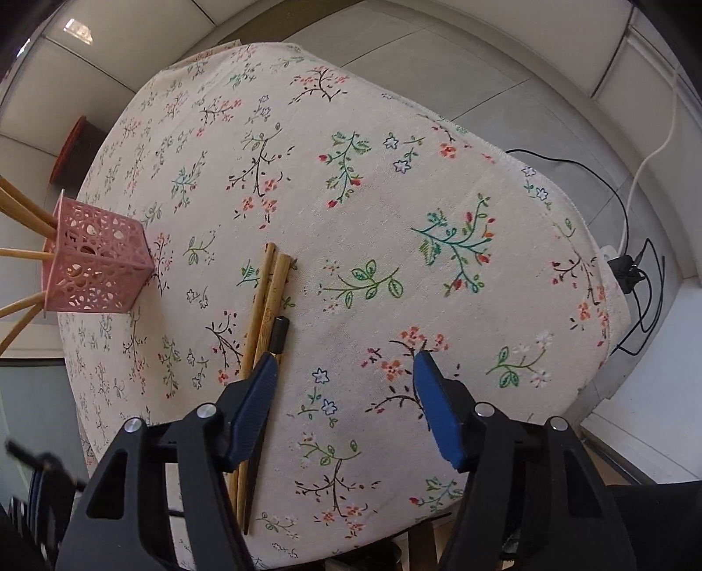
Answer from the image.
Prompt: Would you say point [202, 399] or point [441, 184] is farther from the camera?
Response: point [202, 399]

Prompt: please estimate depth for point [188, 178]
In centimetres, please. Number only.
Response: 19.3

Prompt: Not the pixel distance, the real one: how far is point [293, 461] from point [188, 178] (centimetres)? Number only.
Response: 23.5

